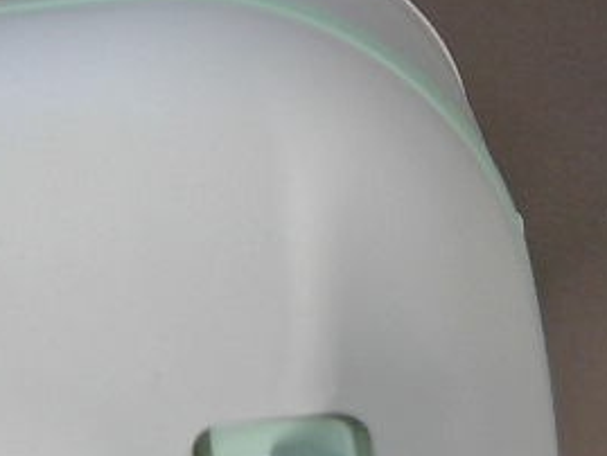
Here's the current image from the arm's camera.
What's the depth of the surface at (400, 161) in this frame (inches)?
~6.0 in
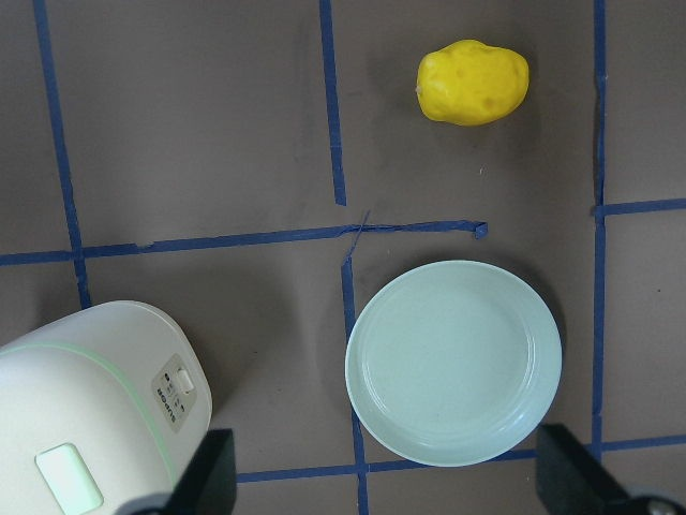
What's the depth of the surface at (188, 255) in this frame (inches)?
~18.0 in
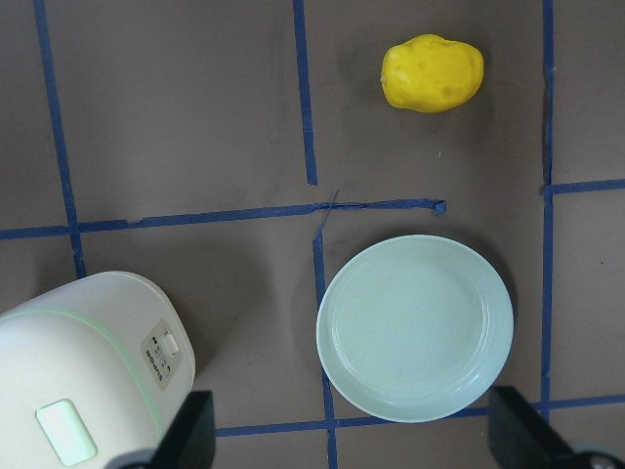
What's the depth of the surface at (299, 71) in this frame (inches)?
~17.1 in
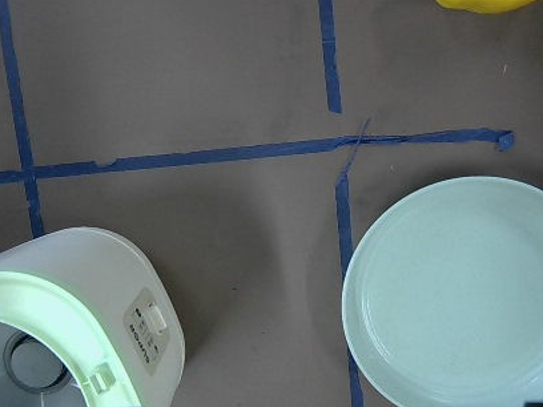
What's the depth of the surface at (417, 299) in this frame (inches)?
~19.0 in
